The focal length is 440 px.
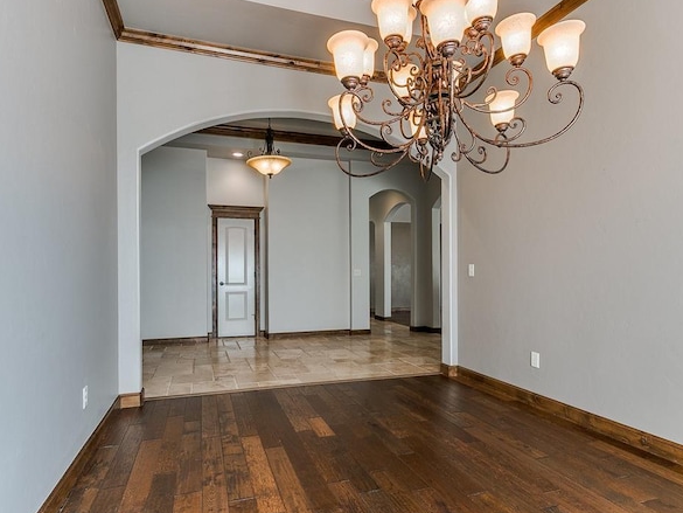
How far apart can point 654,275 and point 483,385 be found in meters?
2.00

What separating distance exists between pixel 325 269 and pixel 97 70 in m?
5.10

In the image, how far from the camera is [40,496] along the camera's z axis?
75.2 inches

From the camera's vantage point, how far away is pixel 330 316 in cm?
779

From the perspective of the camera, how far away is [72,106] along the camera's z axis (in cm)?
247

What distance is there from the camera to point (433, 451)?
8.74 feet

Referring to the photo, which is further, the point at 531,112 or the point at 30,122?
the point at 531,112

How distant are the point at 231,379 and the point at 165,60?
3.10 metres

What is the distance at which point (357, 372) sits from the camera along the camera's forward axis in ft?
16.0

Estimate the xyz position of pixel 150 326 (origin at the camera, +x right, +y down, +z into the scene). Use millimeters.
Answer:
(-2946, 1083, 6840)

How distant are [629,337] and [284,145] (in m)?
5.58

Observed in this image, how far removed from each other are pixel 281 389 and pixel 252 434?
1.13 meters

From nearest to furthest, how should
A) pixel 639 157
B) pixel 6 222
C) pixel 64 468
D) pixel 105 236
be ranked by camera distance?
pixel 6 222 → pixel 64 468 → pixel 639 157 → pixel 105 236

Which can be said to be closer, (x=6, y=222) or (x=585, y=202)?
(x=6, y=222)

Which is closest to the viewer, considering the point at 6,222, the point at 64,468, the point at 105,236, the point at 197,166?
the point at 6,222

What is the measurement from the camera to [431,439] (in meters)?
2.86

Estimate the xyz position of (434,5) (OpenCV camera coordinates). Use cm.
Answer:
(42, -112, 198)

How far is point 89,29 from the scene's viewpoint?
2851 millimetres

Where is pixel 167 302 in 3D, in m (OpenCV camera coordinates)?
(-2.71, 0.71, 6.93)

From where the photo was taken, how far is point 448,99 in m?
2.37

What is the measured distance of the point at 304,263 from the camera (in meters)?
7.66

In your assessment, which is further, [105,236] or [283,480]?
[105,236]

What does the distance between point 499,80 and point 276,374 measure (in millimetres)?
3706
